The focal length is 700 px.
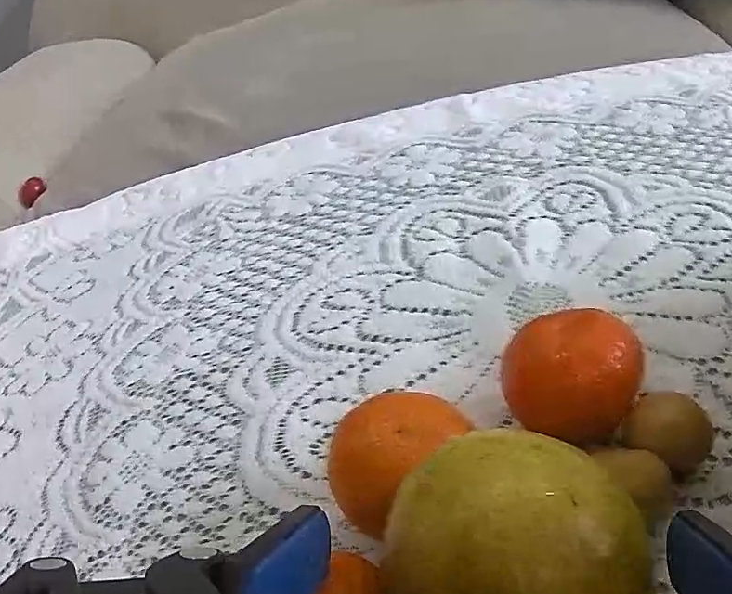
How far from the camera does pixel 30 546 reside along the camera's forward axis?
251 millimetres

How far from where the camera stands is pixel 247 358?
30.7cm

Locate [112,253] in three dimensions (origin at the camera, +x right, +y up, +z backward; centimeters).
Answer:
(-17.4, 3.2, -45.4)

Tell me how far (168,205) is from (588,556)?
16.80 inches

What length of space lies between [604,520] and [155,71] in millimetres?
951

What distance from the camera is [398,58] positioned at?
0.623m

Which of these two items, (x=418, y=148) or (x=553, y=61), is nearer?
(x=418, y=148)

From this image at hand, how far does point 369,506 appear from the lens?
0.620ft

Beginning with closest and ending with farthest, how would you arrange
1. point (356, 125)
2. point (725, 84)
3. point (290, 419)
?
point (290, 419), point (725, 84), point (356, 125)

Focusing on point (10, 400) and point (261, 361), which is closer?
point (261, 361)

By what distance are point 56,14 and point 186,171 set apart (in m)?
0.874

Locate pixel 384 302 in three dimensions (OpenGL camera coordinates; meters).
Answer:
(0.008, -0.002, -0.314)

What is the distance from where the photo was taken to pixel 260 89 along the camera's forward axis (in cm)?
65.3

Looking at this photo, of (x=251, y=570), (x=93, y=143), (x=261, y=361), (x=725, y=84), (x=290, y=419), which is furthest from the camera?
(x=93, y=143)

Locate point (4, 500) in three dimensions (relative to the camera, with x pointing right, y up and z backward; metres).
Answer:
(-0.170, -0.087, -0.278)

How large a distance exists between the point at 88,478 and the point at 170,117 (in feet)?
1.599

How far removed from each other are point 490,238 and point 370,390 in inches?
4.24

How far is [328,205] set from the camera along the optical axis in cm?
41.1

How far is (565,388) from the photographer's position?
0.197 m

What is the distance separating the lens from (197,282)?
1.248ft

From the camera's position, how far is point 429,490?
0.465ft

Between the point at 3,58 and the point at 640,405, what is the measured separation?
5.364ft
